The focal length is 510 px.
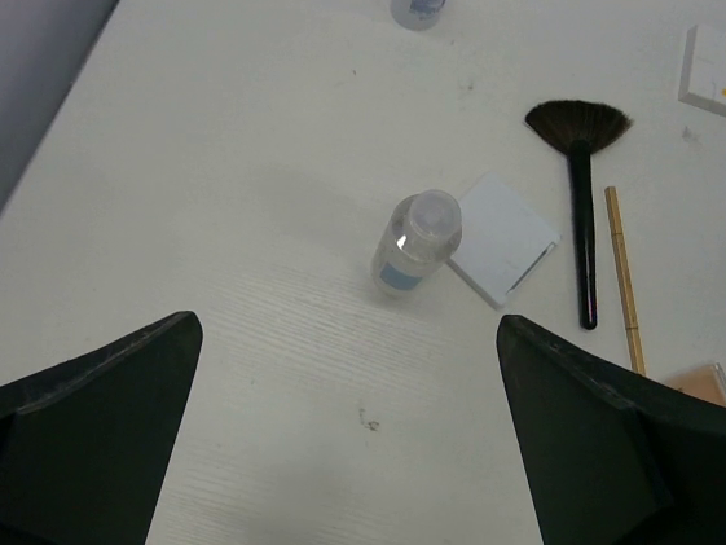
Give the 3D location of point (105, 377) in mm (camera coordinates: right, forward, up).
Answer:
(-50, 98, -20)

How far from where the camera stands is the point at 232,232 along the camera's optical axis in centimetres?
35.8

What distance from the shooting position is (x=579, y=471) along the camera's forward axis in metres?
0.093

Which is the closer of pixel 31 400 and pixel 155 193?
pixel 31 400

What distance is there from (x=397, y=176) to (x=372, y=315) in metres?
0.107

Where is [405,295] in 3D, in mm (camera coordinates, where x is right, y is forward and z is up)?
(30, 360, -16)

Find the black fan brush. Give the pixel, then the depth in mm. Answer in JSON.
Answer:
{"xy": [580, 194], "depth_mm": 383}

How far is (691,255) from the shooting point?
391 millimetres

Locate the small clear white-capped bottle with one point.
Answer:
(414, 242)

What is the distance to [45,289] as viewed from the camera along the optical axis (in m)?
0.336

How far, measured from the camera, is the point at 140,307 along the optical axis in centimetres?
34.0

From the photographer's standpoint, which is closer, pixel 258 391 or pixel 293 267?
pixel 258 391

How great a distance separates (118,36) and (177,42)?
4.5cm

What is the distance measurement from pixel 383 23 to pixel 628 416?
16.02 inches

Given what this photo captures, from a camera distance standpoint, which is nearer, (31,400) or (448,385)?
(31,400)

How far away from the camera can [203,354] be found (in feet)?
1.104

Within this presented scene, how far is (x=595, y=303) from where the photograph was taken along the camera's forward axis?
0.366 meters

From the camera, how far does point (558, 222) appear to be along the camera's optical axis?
0.386 meters

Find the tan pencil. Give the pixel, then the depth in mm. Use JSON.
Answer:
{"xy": [625, 277], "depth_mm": 376}

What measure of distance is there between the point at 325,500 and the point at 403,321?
0.415 ft
